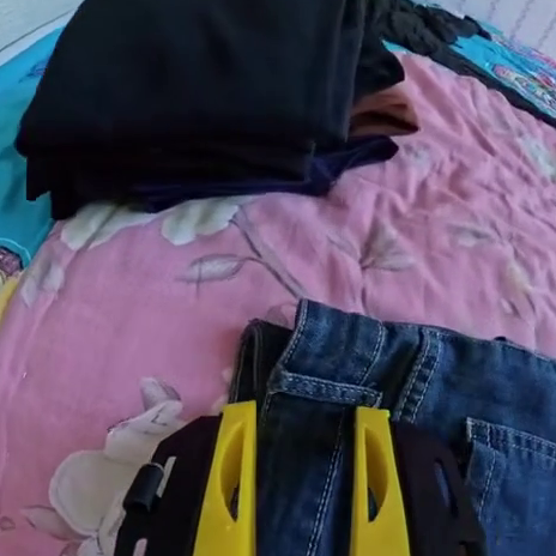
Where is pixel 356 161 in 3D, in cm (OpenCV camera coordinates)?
(8.2, -13.4, 37.6)

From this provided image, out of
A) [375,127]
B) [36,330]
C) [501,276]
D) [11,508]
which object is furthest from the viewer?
[375,127]

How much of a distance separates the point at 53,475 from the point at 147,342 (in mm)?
117

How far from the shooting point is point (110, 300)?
0.250 metres

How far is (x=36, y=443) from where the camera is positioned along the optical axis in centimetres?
18.9

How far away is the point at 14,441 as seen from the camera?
7.50 inches

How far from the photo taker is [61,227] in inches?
12.08

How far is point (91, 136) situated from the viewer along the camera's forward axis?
0.219 m

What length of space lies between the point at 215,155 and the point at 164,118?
5.6 centimetres

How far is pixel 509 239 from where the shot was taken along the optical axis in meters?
0.341

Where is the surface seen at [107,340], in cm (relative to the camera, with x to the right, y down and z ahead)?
(-12.5, 3.8, 23.0)

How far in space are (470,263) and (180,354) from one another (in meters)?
0.273

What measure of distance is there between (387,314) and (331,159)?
18.6cm

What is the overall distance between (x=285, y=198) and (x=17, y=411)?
29.3cm

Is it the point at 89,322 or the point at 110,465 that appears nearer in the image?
the point at 110,465

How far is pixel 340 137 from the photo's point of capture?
26.2cm

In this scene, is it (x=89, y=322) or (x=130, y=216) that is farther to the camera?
(x=130, y=216)

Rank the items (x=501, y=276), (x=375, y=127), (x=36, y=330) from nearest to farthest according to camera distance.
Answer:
(x=36, y=330) < (x=501, y=276) < (x=375, y=127)

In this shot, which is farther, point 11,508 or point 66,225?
point 66,225

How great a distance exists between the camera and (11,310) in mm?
250

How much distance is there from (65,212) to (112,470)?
0.250 metres

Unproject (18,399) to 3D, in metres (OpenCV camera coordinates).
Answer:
(-0.202, 0.073, 0.207)

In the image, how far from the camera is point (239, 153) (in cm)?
27.3
